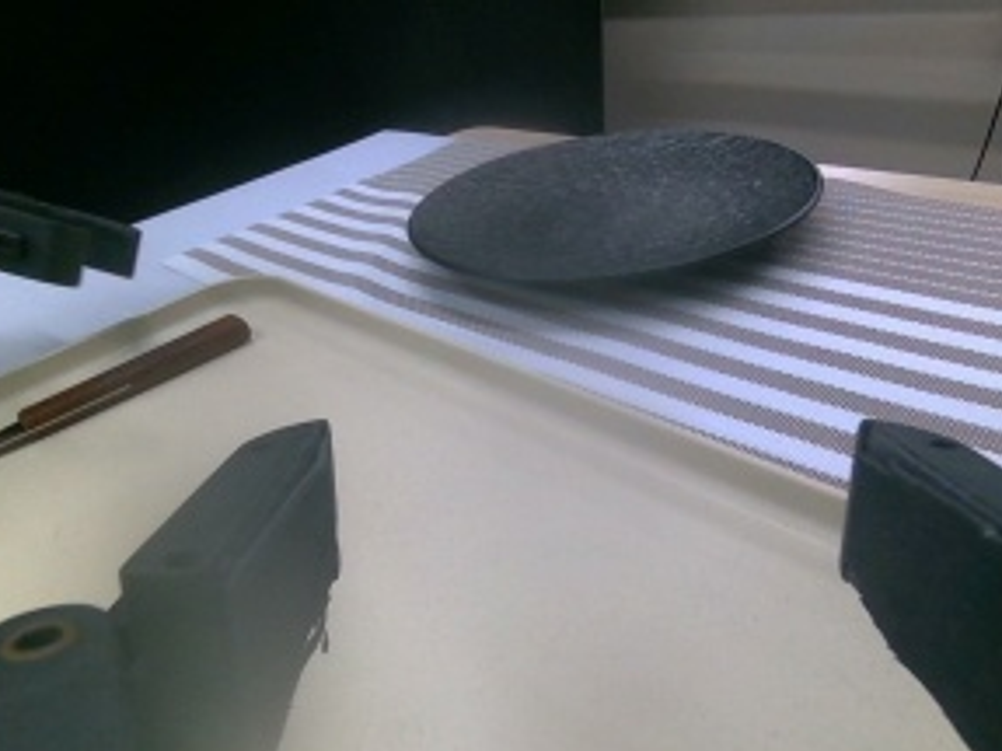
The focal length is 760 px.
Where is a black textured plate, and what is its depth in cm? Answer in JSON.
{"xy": [633, 204], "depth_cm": 40.7}
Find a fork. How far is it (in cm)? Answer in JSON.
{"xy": [78, 392], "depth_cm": 30.8}
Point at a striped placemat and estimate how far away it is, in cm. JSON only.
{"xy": [926, 312], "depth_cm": 29.1}
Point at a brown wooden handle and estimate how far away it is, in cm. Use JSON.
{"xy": [200, 344], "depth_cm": 33.2}
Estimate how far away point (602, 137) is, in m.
0.469
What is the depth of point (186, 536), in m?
0.071
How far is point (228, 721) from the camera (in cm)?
7.0
